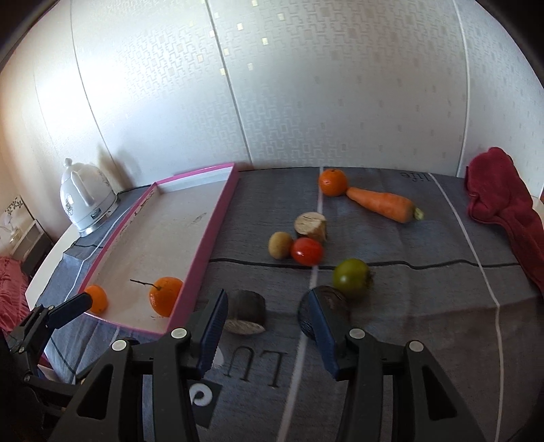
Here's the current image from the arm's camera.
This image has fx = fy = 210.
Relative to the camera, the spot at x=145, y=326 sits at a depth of 17.7 centimetres.
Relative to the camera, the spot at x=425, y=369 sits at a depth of 4.9 centimetres.
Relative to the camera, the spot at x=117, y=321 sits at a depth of 18.4 centimetres.
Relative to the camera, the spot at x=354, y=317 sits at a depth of 14.8 centimetres.
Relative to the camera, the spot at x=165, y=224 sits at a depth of 30.4 centimetres.
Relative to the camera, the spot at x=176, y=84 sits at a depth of 26.9 centimetres.
